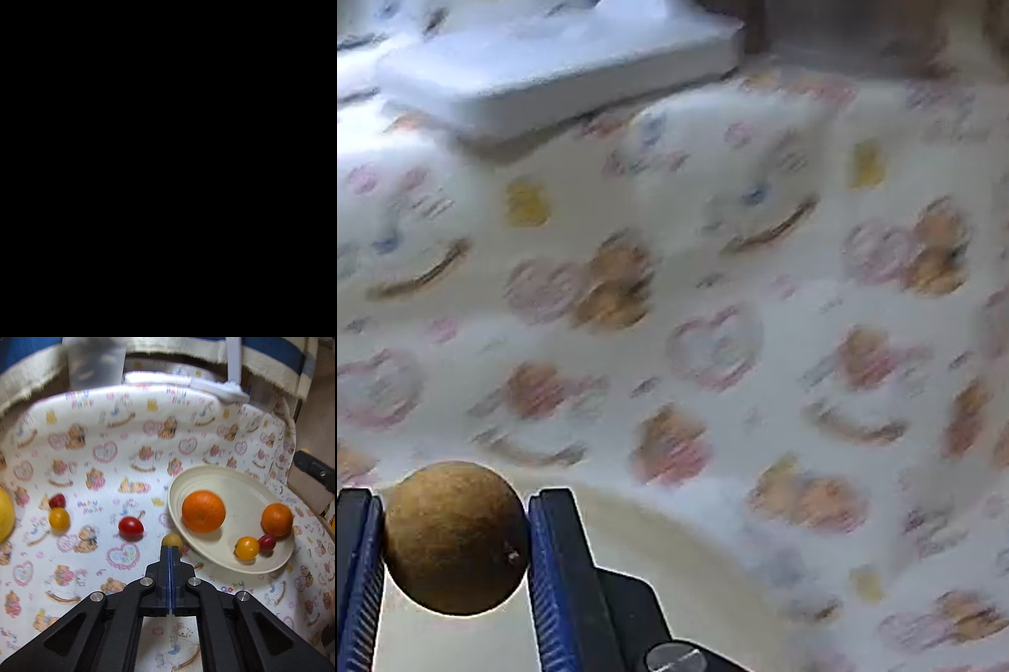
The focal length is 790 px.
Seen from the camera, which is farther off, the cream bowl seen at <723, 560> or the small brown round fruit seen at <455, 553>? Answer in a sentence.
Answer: Depth comparison of the cream bowl seen at <723, 560> and the small brown round fruit seen at <455, 553>: the farther is the cream bowl.
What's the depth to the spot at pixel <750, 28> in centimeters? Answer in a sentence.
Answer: From where the picture was taken, the spot at pixel <750, 28> is about 32.0 centimetres away.
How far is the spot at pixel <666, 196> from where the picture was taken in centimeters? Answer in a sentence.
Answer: The camera sees the spot at pixel <666, 196> at a depth of 27.4 centimetres.
